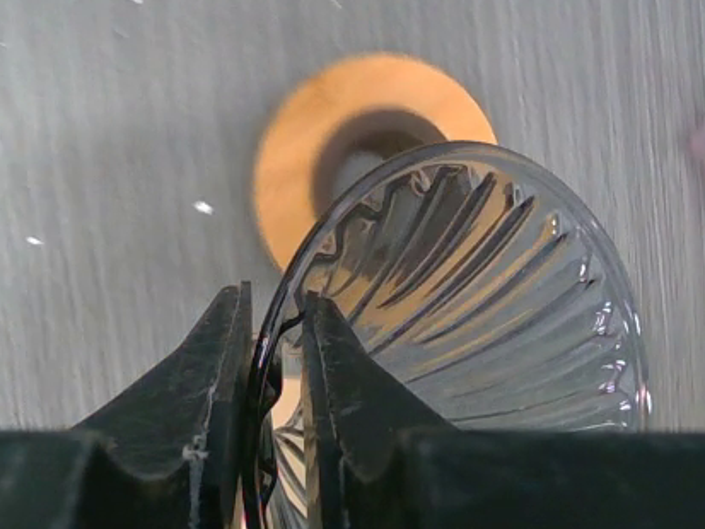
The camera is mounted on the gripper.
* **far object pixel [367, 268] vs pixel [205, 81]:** pixel [205, 81]
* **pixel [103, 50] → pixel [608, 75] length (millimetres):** 220
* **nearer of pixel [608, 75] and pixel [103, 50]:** pixel [103, 50]
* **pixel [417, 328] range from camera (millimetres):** 142
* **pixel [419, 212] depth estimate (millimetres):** 142
